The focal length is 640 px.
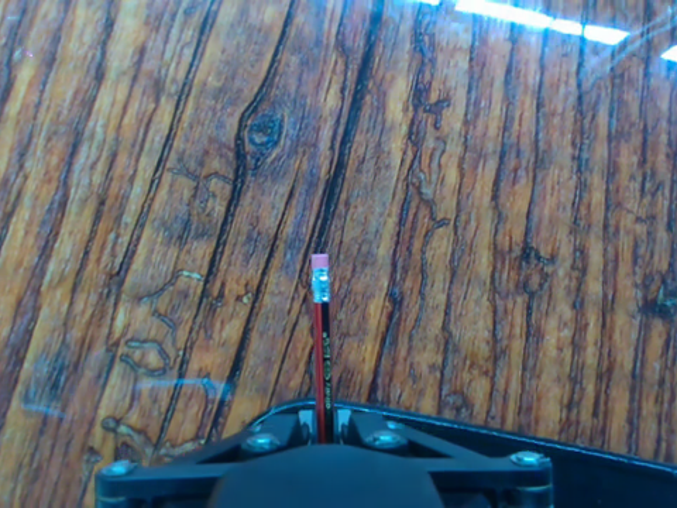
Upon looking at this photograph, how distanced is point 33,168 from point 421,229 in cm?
21.8

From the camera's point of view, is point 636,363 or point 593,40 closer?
point 636,363

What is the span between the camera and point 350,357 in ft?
1.15

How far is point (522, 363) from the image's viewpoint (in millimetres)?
358

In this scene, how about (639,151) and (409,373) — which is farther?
(639,151)

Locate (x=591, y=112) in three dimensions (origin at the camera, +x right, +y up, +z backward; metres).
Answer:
(0.153, 0.086, -0.386)

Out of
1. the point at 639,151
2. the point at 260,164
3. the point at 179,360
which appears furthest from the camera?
the point at 639,151

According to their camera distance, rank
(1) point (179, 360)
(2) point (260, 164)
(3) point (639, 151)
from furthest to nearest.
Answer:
1. (3) point (639, 151)
2. (2) point (260, 164)
3. (1) point (179, 360)

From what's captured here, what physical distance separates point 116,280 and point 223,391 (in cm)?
8.3

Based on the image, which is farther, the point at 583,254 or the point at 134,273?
the point at 583,254

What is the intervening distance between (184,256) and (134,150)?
0.218 ft

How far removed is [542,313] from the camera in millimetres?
363

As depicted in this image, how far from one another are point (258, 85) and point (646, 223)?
0.793ft

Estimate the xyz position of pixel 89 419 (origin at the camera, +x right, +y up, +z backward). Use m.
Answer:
(-0.128, -0.085, -0.330)

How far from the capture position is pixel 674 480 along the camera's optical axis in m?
0.34

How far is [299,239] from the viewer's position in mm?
357

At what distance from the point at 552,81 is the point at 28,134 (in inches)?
12.01

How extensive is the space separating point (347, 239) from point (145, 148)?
12.4 cm

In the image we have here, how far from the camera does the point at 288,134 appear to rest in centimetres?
36.7

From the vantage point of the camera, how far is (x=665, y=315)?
1.214 feet

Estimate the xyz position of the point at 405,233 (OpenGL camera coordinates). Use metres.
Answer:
(0.038, 0.012, -0.364)

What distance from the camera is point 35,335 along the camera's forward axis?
335mm

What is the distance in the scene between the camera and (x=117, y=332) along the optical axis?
339mm
